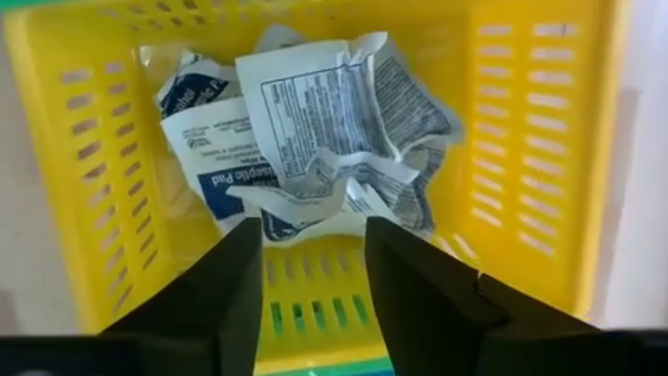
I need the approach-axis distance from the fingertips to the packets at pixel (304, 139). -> The packets at pixel (304, 139): 0.051 m.
